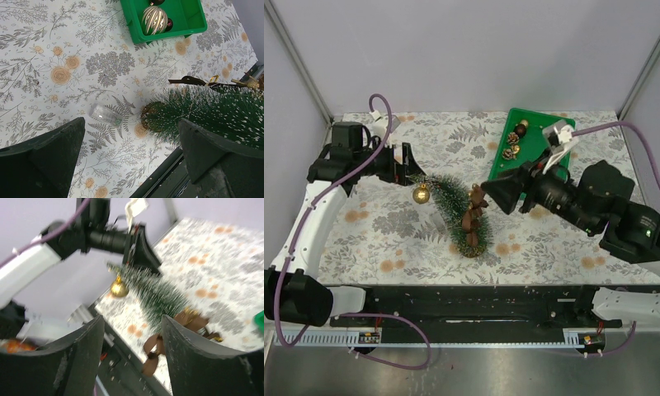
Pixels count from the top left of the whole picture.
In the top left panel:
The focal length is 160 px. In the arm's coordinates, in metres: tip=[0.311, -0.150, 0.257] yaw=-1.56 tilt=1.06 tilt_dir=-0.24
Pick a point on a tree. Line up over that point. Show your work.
Tree: at (214, 111)
Going straight down, the gripper lands at: (86, 121)
Error right in the picture ≈ 0.114 m
Error up in the picture ≈ 0.014 m
Picture right, in the arm's axes = (cos(yaw), sin(yaw)) = (cos(-1.56), sin(-1.56)) = (0.011, -1.000)
Picture up, in the arm's axes = (-sin(yaw), cos(yaw)) = (1.000, 0.011)
Move = error right * picture right + error up * picture up = 0.114 * (0.011, -1.000) + 0.014 * (1.000, 0.011) = (0.015, -0.114) m
New position = tip + move = (0.311, -0.150) + (0.015, -0.114) = (0.326, -0.264) m
Length of the move = sqrt(0.015^2 + (-0.114)^2) = 0.115 m
Lined up before the move (within 0.02 m)? 0.115 >= 0.02, so no
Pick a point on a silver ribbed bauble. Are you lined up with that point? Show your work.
Silver ribbed bauble: at (155, 20)
Going straight down, the gripper lands at: (86, 121)
Error right in the picture ≈ 0.136 m
Error up in the picture ≈ 0.248 m
Picture right, in the arm's axes = (cos(yaw), sin(yaw)) = (cos(-1.56), sin(-1.56)) = (0.011, -1.000)
Picture up, in the arm's axes = (-sin(yaw), cos(yaw)) = (1.000, 0.011)
Move = error right * picture right + error up * picture up = 0.136 * (0.011, -1.000) + 0.248 * (1.000, 0.011) = (0.249, -0.133) m
New position = tip + move = (0.311, -0.150) + (0.249, -0.133) = (0.560, -0.283) m
Length of the move = sqrt(0.249^2 + (-0.133)^2) = 0.282 m
Lined up (within 0.02 m)? 0.282 >= 0.02, so no
